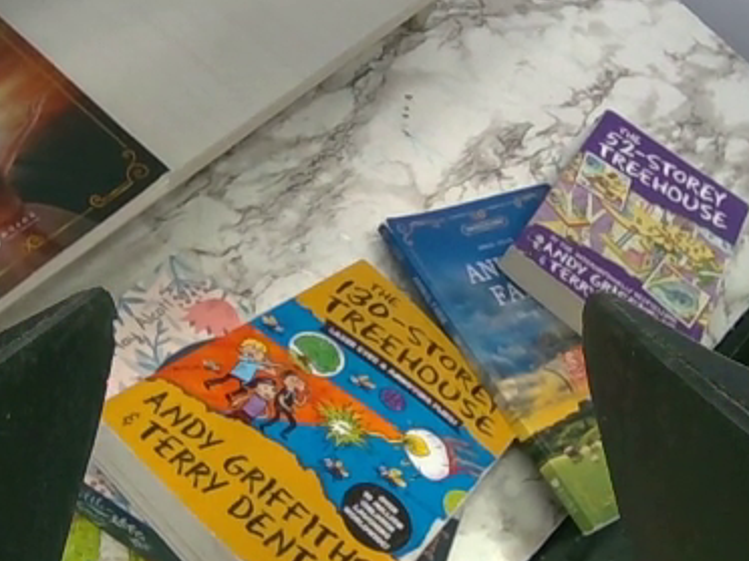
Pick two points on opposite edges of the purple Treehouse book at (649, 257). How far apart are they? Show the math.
True size ≈ 13.0 cm
Edge pixels: (550, 190), (713, 301)
Size in pixels = √((713 − 550)² + (301 − 190)²) = 197 px
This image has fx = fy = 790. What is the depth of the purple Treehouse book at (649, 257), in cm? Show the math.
Distance from the camera = focal length × true size / size in pixels = 790 × 13.0 / 197 = 52.1 cm
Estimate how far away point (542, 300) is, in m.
0.492
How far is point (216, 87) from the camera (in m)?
0.439
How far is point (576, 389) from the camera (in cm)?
45.9
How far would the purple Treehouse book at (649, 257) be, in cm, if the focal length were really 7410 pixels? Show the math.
Distance from the camera = focal length × true size / size in pixels = 7410 × 13.0 / 197 = 489.0 cm
